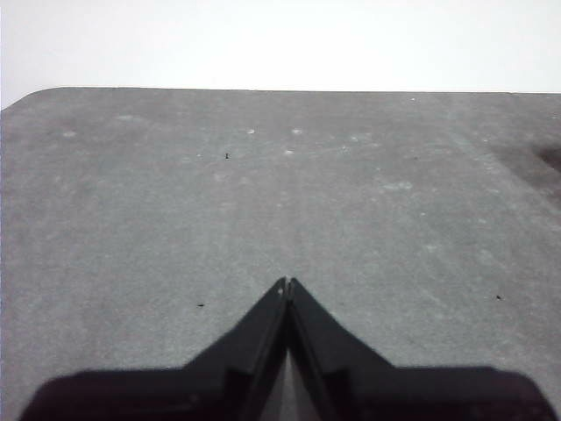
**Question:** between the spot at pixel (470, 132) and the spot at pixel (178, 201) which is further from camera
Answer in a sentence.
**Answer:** The spot at pixel (470, 132) lies farther out.

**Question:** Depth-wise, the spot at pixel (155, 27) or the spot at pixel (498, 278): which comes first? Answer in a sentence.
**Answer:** Pretty sure it's the spot at pixel (498, 278).

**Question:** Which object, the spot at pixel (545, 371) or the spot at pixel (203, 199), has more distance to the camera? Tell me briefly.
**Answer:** the spot at pixel (203, 199)

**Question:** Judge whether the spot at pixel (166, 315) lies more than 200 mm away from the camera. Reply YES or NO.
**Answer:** YES

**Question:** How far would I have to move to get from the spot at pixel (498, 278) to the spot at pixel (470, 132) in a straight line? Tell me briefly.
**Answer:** 317 mm

